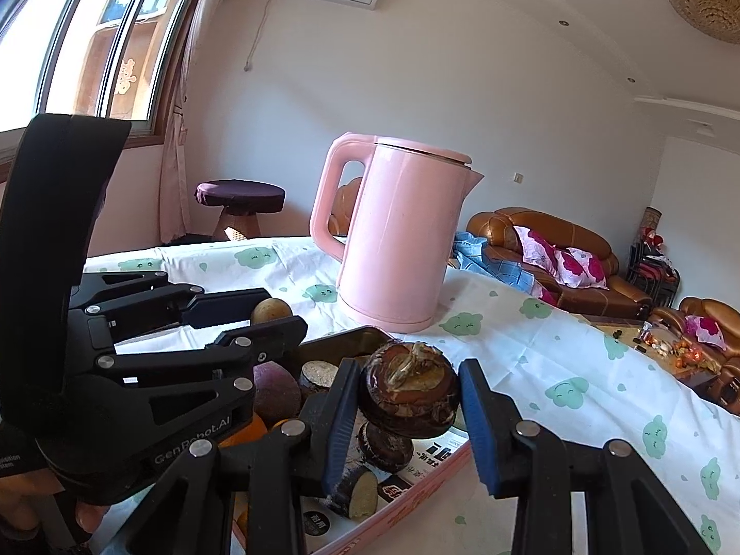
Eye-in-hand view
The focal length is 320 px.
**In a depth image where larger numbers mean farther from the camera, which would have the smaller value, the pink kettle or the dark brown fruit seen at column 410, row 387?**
the dark brown fruit

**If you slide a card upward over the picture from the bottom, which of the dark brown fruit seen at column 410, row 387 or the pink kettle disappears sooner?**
the dark brown fruit

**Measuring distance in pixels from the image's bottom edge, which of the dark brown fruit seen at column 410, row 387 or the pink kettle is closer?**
the dark brown fruit

